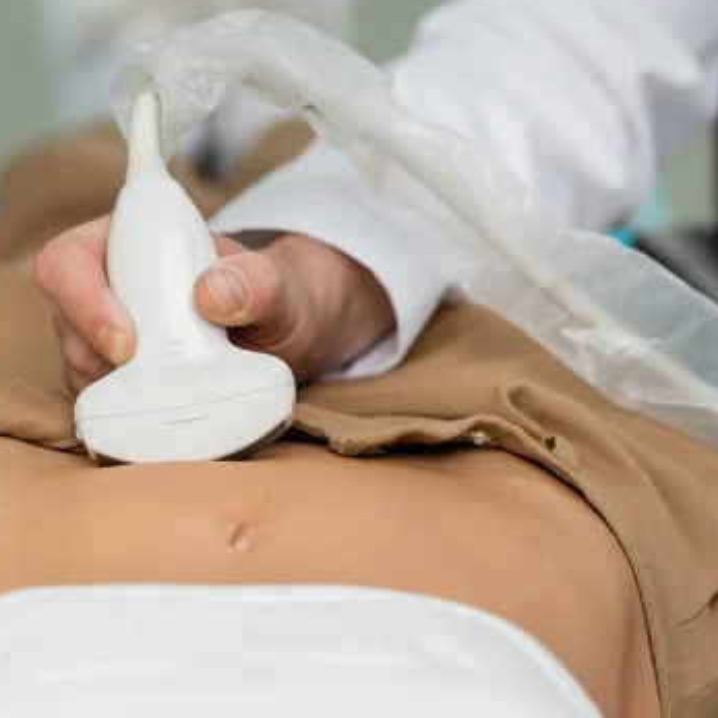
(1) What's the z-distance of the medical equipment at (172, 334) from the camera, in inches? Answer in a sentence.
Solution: That's 29.2 in.
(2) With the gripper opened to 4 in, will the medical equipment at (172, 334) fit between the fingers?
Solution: yep
